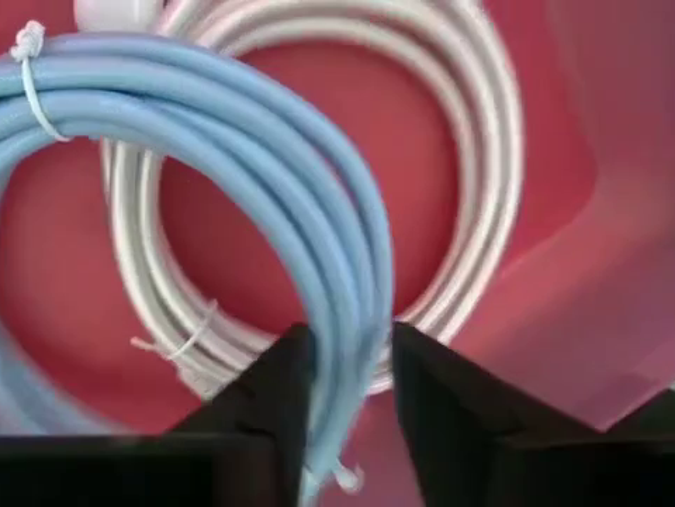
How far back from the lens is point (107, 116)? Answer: 96 mm
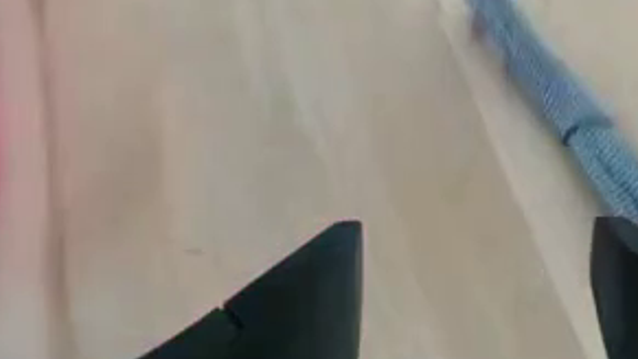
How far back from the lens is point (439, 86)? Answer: 305 mm
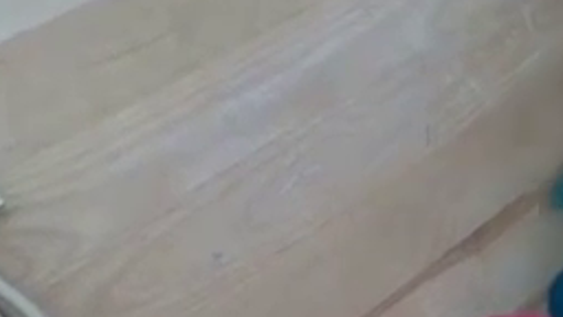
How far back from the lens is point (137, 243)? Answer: 312 mm
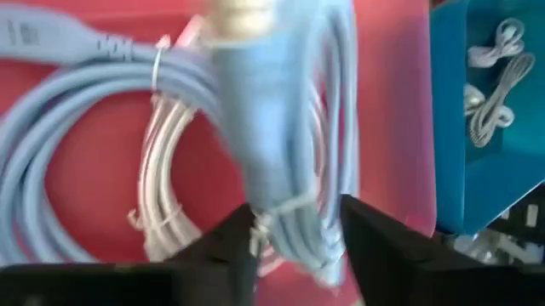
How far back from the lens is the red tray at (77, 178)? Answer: 137 mm
